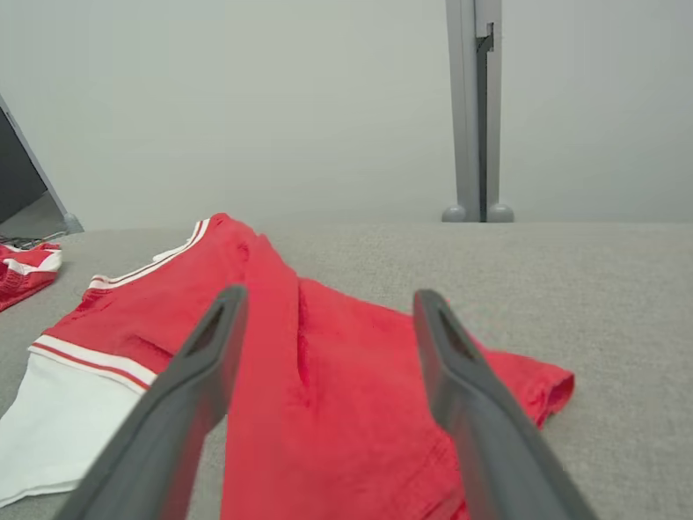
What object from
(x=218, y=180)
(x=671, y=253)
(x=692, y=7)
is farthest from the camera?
(x=218, y=180)

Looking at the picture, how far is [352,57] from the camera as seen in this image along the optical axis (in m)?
0.63

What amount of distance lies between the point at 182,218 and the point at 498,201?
65.1 cm

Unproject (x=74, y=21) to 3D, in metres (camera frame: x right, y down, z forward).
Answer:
(-0.491, -0.430, 0.756)

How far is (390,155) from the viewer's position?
0.70 m

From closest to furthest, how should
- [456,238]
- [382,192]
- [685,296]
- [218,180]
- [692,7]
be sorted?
[685,296], [456,238], [692,7], [382,192], [218,180]

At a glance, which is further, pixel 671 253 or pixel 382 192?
pixel 382 192

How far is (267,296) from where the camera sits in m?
0.29

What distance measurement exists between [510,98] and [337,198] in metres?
0.32

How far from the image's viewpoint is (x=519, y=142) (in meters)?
0.62

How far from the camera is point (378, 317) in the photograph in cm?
28.0

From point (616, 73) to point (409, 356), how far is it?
50.1 centimetres

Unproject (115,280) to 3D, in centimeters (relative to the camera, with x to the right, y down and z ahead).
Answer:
(-22.3, 1.9, 40.5)

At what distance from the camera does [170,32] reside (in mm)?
707

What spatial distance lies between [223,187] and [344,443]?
73.9 centimetres

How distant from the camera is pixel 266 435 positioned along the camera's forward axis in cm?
20.7

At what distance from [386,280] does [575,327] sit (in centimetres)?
13.9

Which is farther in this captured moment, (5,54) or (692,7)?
(5,54)

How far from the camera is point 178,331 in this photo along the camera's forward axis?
30.1 centimetres

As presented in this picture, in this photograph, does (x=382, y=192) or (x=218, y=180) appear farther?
(x=218, y=180)

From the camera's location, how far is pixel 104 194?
98.9 centimetres

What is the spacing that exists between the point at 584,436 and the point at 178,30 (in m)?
0.78

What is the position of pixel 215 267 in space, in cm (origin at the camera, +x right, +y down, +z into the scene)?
(-11.2, 0.6, 36.2)
